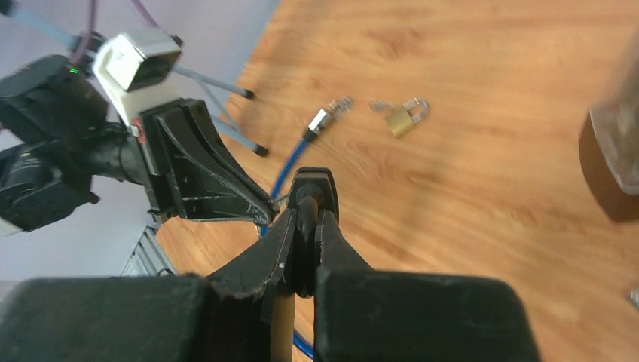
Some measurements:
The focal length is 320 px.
Checking the spot at column 109, row 210 against the small brass padlock at column 403, row 119, the one with less depth is the small brass padlock at column 403, row 119.
Depth-wise, of the spot at column 356, row 78 and the spot at column 34, row 189, the nearer is the spot at column 34, row 189.
The small brass padlock at column 403, row 119 and the spot at column 109, row 210 sit about 71cm from each other.
